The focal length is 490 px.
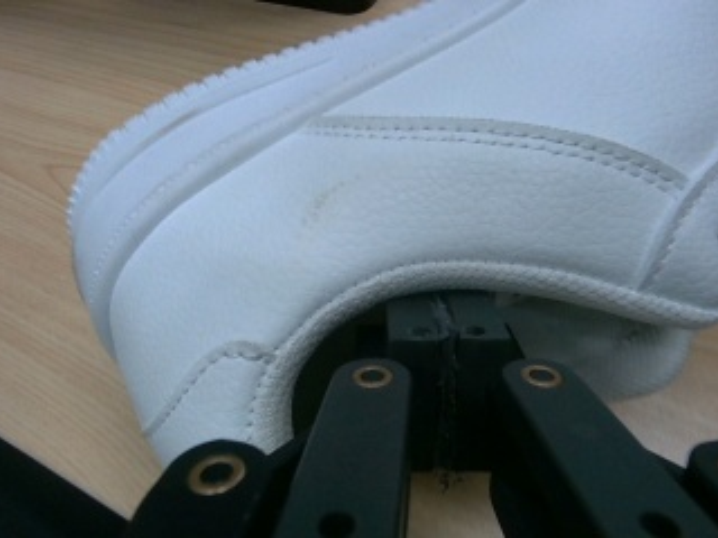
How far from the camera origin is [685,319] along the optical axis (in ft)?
0.275

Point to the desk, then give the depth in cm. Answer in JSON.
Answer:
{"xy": [21, 101], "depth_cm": 28.6}

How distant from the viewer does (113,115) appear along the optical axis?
26.8 centimetres

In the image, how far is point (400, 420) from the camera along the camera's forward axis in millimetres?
62

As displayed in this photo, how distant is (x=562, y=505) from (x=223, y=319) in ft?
0.193

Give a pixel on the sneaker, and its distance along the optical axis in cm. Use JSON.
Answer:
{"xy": [449, 158], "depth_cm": 8.1}

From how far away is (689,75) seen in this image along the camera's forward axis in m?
0.085

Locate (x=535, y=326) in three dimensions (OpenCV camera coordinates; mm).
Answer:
(39, 13, 106)

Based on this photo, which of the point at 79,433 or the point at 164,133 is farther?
the point at 79,433

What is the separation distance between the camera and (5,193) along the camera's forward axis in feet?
0.785

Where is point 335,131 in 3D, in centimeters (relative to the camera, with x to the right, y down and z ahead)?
(-0.4, -2.5, 8.8)

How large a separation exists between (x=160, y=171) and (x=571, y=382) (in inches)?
3.24

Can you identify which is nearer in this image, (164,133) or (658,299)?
(658,299)

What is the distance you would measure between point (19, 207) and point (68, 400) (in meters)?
0.112

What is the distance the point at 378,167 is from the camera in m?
0.083

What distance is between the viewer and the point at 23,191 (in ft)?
0.782

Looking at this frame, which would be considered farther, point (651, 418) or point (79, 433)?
point (79, 433)

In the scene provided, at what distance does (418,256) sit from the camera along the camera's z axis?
0.267 ft

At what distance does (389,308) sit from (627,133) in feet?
0.164
